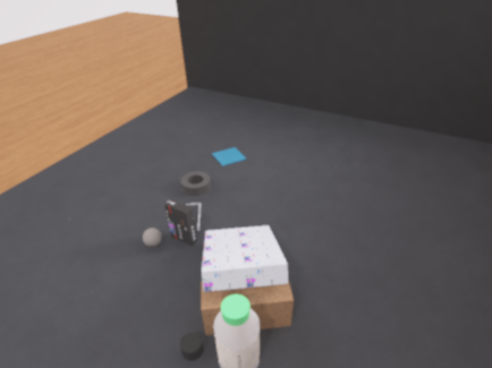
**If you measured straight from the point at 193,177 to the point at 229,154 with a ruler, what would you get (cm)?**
13.0cm

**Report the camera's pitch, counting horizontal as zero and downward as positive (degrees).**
35 degrees

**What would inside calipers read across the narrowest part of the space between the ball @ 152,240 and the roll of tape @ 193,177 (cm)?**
12.6cm

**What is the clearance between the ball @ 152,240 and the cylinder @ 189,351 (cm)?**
18.3cm

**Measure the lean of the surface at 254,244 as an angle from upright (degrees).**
65 degrees

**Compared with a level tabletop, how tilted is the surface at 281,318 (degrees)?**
90 degrees

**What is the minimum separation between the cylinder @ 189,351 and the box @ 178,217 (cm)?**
17.3cm

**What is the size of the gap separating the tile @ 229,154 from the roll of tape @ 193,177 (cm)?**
6.3cm

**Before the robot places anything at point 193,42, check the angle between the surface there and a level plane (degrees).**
90 degrees

